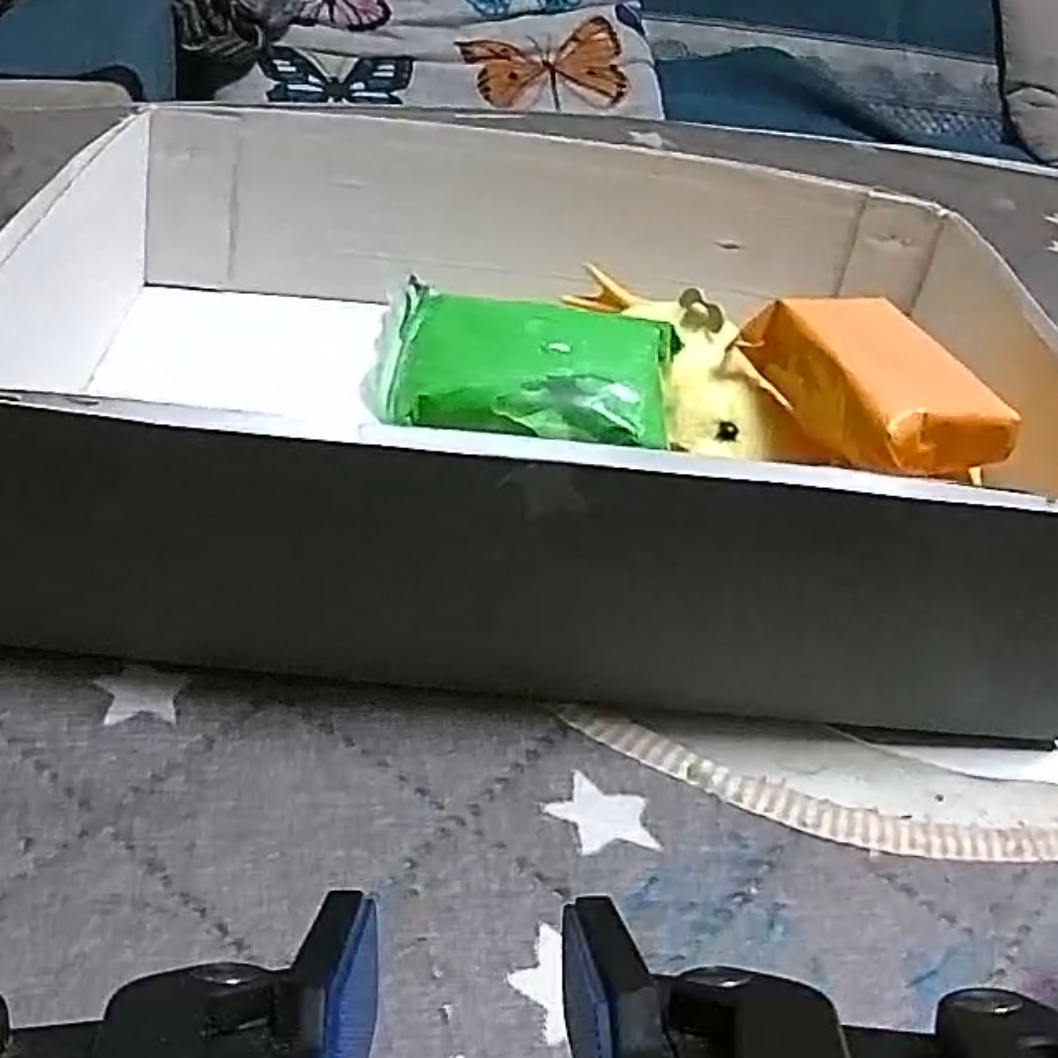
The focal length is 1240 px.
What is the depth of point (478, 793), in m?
0.259
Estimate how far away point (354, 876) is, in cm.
24.0
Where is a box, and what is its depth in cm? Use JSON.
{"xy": [161, 466], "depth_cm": 23.6}
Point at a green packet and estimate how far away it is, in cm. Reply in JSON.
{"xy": [539, 368], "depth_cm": 27.2}
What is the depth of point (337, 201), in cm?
38.5
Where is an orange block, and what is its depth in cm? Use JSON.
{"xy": [861, 375], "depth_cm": 26.7}
